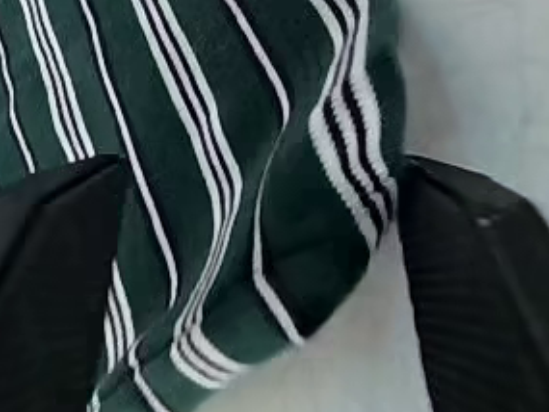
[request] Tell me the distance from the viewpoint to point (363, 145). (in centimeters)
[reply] around 9.3 cm
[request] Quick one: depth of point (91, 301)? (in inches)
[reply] around 3.3 in
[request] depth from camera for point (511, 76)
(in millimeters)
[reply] around 92 mm
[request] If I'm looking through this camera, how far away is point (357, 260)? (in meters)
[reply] around 0.093 m
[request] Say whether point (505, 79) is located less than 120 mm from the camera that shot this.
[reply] yep
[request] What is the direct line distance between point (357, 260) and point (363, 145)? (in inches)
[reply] around 0.7 in
